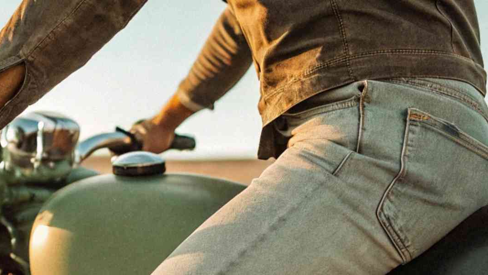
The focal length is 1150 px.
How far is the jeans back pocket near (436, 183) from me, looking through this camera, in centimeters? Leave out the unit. 120.2
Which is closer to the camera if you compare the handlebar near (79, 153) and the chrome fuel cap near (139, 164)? chrome fuel cap
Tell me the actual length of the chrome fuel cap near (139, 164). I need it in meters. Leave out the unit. 0.068
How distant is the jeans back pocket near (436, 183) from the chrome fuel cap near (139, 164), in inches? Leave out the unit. 17.9
